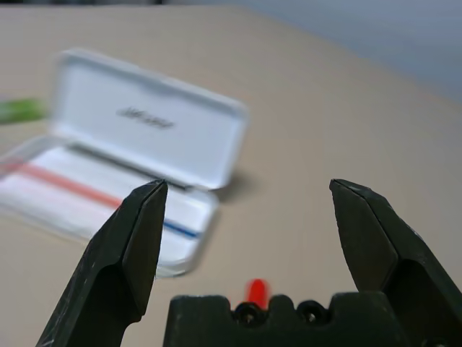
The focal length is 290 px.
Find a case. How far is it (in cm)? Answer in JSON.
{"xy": [131, 126], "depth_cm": 28.7}
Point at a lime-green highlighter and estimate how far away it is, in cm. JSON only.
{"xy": [22, 110], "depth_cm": 33.6}
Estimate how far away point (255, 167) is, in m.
0.35
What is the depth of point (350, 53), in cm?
94.5
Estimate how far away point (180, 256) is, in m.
0.23
